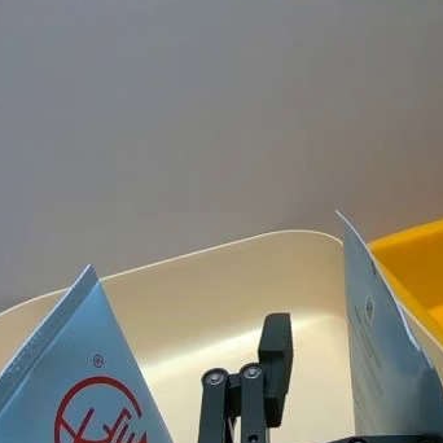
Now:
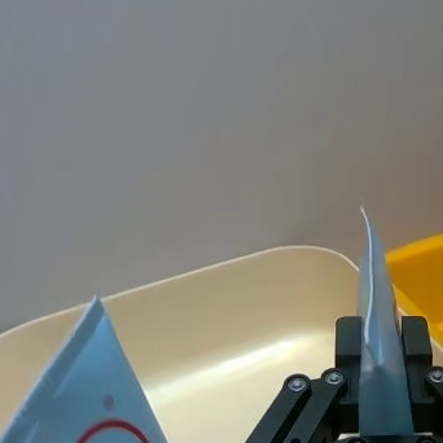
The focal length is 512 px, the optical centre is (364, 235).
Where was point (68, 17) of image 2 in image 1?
[75, 4]
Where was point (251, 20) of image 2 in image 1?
[253, 8]
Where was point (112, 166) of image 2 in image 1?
[116, 148]
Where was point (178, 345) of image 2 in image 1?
[179, 322]
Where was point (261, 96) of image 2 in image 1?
[261, 83]
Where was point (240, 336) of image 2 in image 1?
[239, 316]
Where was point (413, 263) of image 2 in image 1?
[408, 249]
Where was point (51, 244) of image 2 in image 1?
[58, 222]
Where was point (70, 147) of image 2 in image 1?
[77, 129]
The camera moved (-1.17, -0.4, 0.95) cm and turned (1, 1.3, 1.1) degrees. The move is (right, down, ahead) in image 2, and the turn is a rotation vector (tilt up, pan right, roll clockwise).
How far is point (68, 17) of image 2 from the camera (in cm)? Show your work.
Match in image 1: (75, 4)
Lens distortion: too large to triangulate
Depth ≈ 27.8 cm
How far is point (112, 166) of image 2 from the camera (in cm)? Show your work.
Match in image 1: (116, 148)
Lens distortion: small
Without the rotation = (116, 148) rotated by (-1, -1.3, -1.1) degrees = (101, 161)
Shift in x = 101 - 112 = -11 px
Pixels from centre = 101 - 364 = -263 px
Depth = (focal length · move right - pixels from centre · move ahead) / shift = (512 · (-1.17) - (-263) · 0.95) / (-11) = (-599.04 - (-249.85)) / (-11) = -349.19 / (-11) = 31.7 cm
